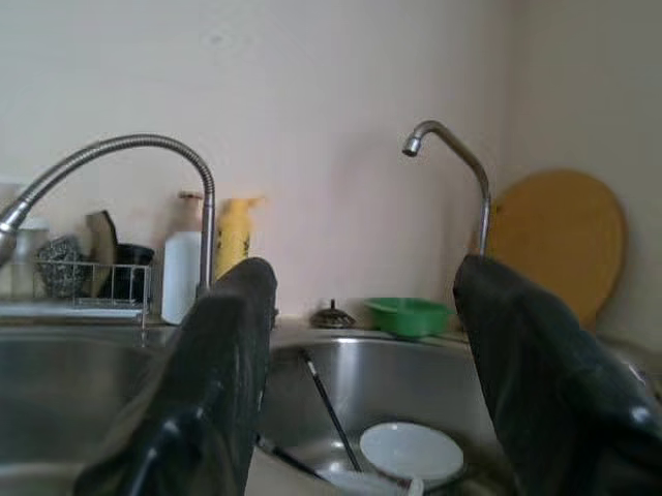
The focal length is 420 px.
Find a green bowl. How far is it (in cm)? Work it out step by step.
Position in the image: (405, 313)
Edges: (371, 318), (449, 318)
Size in pixels = 449 - 371 = 78 px
Physical size ≈ 12.3 cm
Depth = focal length * physical size / size in pixels = 420 * 12.3 / 78 = 66.2 cm
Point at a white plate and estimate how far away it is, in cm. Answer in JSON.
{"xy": [411, 452], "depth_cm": 54.7}
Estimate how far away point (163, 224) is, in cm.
63.5
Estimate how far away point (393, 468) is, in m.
0.514
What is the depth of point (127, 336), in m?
0.542
